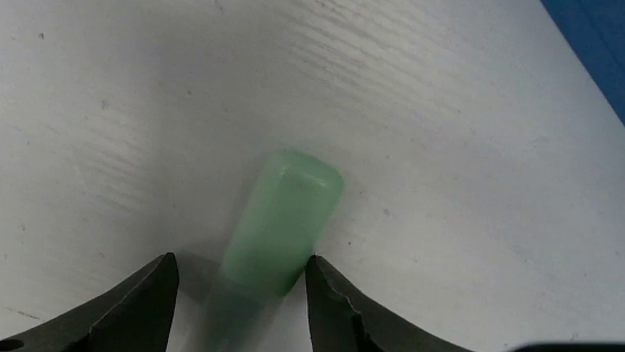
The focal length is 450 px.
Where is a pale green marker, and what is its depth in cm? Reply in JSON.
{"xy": [296, 194], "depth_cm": 13.2}
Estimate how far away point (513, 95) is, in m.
0.131
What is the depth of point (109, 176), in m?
0.137
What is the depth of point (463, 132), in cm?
13.5
